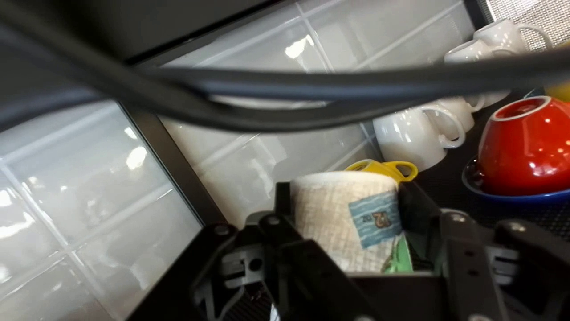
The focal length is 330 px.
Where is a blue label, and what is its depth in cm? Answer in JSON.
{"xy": [375, 214], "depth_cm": 14.8}
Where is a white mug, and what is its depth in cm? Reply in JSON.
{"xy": [412, 143], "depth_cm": 44.5}
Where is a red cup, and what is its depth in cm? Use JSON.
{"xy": [523, 162], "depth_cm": 26.6}
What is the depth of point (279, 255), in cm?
10.0
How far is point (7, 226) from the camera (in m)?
0.315
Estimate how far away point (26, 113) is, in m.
0.300
